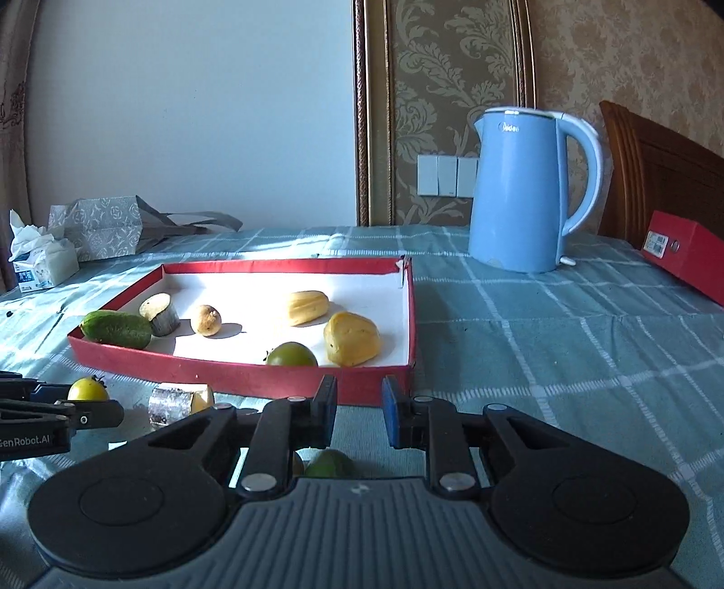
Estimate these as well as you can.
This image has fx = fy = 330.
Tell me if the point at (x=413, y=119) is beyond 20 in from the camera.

Yep.

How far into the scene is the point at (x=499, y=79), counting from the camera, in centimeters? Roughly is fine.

59 cm.

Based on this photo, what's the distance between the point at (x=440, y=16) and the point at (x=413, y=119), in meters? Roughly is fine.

0.28 m.

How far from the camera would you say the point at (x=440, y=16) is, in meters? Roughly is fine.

0.54 m.

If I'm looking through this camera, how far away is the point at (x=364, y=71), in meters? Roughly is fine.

0.59 m.

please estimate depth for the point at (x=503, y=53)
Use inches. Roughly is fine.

22 in.

